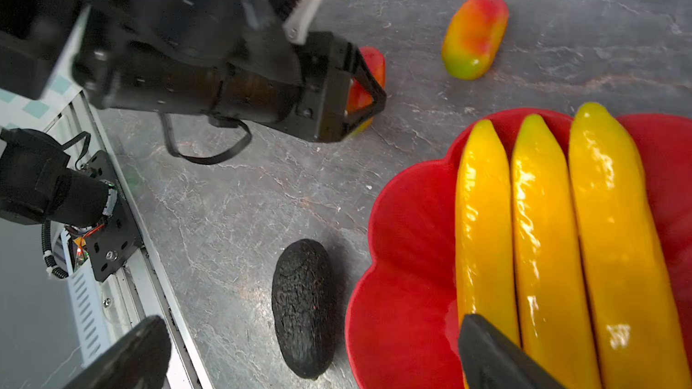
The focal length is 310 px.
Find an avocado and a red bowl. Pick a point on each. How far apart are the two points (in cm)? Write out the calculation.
Avocado: pixel (304, 287), depth ≈ 23.1 cm
Red bowl: pixel (417, 278), depth ≈ 23.0 cm
Offset across the image ≈ 8.5 cm
Depth offset = 23.1 - 23.0 = 0.1 cm
Straight-line distance = sqrt(offset across the image^2 + depth offset^2) = sqrt(8.5^2 + 0.1^2) = 8.5 cm
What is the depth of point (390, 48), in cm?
35.0
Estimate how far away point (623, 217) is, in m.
0.167
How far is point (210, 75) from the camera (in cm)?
15.9
